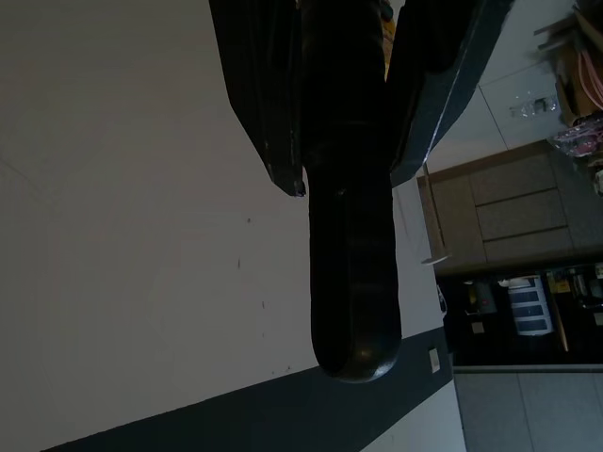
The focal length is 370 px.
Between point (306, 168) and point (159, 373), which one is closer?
point (306, 168)

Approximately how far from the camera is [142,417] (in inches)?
17.51

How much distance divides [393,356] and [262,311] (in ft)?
1.91

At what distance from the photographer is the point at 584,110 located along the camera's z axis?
4.110 feet

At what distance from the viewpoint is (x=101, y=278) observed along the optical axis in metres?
0.42

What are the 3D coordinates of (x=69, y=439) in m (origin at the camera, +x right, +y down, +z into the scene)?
(-0.237, 0.206, 0.368)

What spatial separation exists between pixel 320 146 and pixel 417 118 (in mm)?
20

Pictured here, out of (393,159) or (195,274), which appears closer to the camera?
(393,159)

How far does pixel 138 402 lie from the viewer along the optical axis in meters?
0.44

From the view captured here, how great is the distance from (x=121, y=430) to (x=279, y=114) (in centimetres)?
48.7

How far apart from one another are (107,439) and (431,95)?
1.612 feet

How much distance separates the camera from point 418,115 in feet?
0.24

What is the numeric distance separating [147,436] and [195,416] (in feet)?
0.31

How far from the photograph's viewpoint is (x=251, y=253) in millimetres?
643

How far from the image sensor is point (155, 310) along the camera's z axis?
0.47m

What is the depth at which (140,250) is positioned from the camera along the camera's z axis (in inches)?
18.59

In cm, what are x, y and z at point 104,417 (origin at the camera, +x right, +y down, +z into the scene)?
(-21.9, 20.0, 40.0)

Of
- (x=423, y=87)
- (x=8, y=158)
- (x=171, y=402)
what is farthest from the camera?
(x=171, y=402)

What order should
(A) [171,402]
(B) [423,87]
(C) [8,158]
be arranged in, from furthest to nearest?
(A) [171,402] → (C) [8,158] → (B) [423,87]

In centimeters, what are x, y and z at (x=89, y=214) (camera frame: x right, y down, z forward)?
(-25.1, -2.3, 42.7)

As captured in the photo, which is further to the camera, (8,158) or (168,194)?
(168,194)

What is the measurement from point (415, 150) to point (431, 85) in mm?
17

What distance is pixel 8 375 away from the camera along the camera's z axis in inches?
13.19
